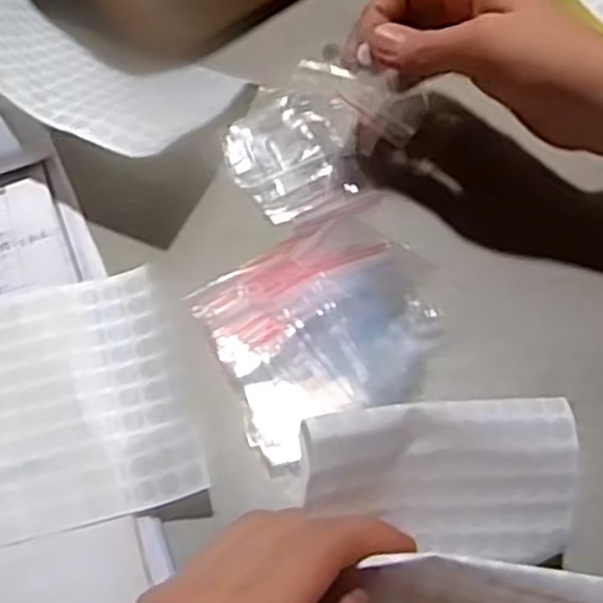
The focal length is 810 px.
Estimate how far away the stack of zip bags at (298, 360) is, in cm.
41.7
